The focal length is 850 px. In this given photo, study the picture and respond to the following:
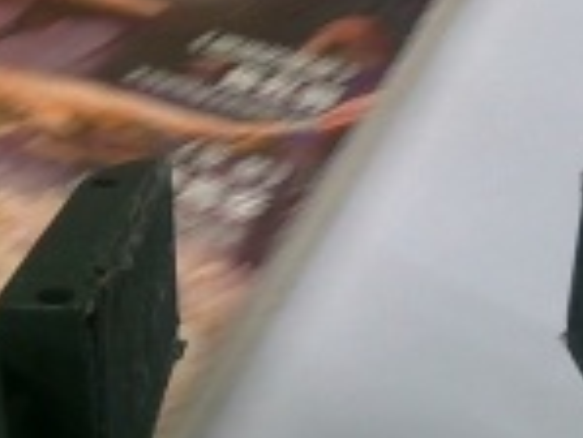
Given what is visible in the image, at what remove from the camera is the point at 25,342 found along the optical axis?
0.070 metres

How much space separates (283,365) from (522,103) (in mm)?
91

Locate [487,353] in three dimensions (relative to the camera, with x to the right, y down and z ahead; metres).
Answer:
(0.036, 0.025, 0.156)

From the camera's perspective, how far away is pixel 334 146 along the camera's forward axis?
17.8 cm

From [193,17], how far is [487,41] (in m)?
0.075

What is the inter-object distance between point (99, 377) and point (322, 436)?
0.079 m

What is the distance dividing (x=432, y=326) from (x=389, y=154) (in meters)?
0.045

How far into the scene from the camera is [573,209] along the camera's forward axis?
0.591 ft

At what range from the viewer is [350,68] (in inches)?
7.68

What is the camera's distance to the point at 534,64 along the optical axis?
0.210 meters

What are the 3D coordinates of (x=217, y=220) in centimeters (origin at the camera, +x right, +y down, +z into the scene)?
(-1.4, 0.0, 16.3)

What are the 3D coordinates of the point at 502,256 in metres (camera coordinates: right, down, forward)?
(0.043, 0.007, 0.171)

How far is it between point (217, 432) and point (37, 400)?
0.077m

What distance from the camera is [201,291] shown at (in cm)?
15.3

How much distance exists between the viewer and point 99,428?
0.237ft

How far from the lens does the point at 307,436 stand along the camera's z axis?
14.4 centimetres

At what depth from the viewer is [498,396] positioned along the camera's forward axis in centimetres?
15.0
